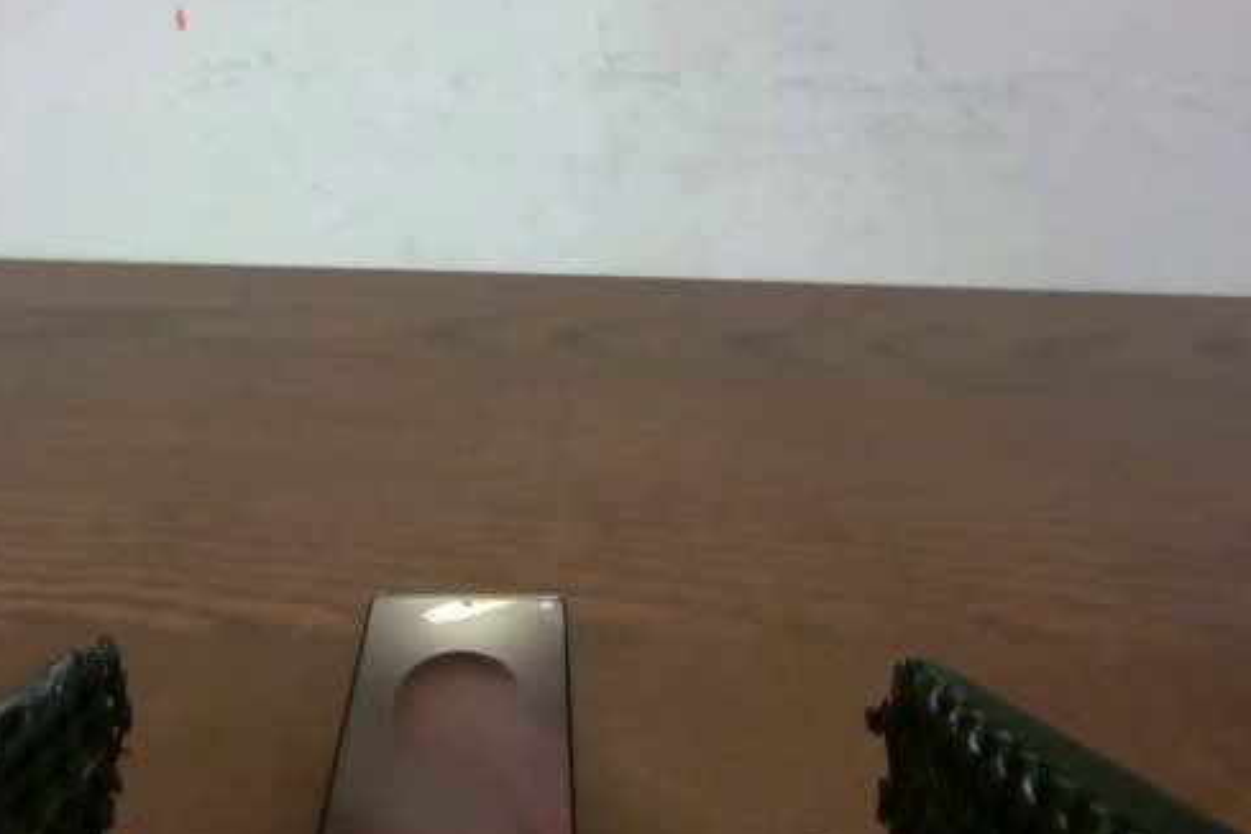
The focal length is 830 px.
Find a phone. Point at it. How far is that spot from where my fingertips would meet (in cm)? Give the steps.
Where the fingertips would meet: at (515, 704), depth ≈ 9.5 cm
Phone: at (451, 778), depth ≈ 27.1 cm
Ahead = object depth − fingertip depth = 27.1 − 9.5 = 17.6 cm
Right of the fingertips ≈ -2.3 cm
Down from the fingertips ≈ 8.7 cm
Total distance = √(ahead² + right² + down²) = √(17.6² + (-2.3)² + 8.7²) = 19.8 cm
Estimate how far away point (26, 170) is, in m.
0.565
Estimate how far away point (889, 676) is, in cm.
31.3
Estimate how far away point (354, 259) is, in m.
0.602
